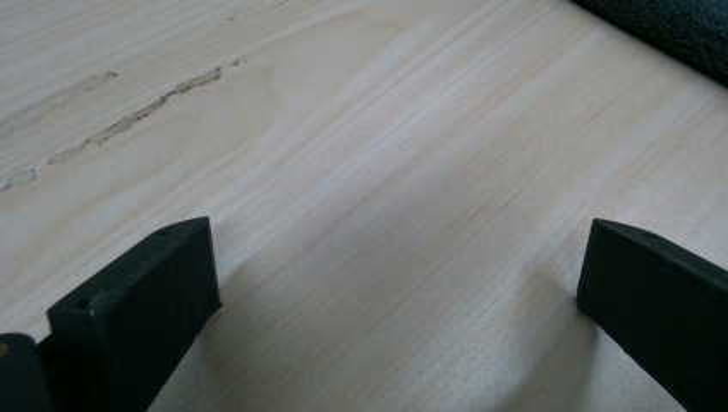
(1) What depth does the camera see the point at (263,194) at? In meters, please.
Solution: 0.114
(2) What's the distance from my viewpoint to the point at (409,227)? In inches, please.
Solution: 4.3
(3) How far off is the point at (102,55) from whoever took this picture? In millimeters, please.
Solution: 140
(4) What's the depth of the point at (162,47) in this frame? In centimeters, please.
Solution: 14.2
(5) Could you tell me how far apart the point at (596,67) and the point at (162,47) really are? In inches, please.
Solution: 6.5
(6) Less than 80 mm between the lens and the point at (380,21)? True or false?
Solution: False.
